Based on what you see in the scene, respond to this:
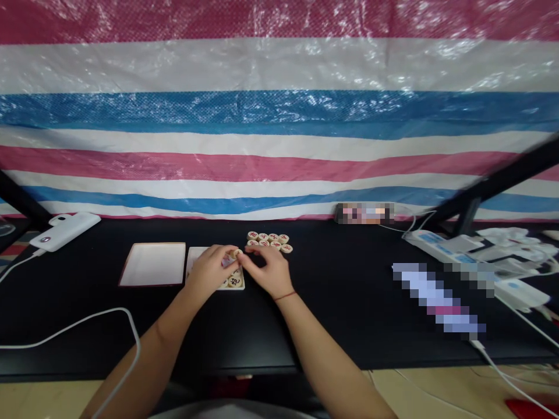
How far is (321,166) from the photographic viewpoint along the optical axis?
1.388ft

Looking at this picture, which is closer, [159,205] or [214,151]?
[214,151]

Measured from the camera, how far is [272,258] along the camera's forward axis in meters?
0.353

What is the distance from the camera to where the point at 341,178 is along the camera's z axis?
479 millimetres

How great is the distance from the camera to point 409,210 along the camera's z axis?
28.61 inches

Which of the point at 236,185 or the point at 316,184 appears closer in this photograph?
the point at 236,185

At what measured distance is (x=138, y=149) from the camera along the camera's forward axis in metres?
0.281

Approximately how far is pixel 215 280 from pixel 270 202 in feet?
0.899

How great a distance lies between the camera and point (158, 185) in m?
0.333

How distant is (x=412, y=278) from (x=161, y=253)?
57.2cm

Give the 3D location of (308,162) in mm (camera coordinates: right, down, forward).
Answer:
(51, -124, 403)

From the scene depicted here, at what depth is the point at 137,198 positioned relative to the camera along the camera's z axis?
0.355 metres

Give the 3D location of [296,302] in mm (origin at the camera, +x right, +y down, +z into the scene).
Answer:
(25, 207, 339)

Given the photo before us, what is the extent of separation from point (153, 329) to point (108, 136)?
43.0 cm

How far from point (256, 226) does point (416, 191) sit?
456 millimetres

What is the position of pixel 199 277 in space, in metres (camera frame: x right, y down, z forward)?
(-0.132, 0.154, 0.289)

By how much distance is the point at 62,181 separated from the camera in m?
0.259

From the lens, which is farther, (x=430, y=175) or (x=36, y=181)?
(x=430, y=175)

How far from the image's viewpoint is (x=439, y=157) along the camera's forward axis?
0.542 meters

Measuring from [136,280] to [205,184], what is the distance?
0.998 ft

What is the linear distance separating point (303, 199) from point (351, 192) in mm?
134
